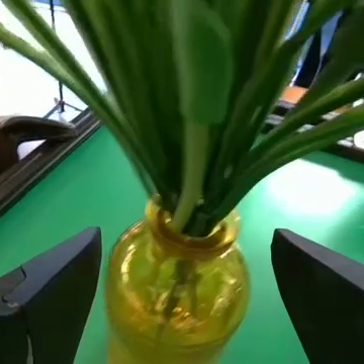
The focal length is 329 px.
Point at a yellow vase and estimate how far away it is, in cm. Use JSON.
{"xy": [175, 288], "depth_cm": 10.1}
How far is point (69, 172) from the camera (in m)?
0.31
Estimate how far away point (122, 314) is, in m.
0.11
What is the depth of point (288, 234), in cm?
9.8
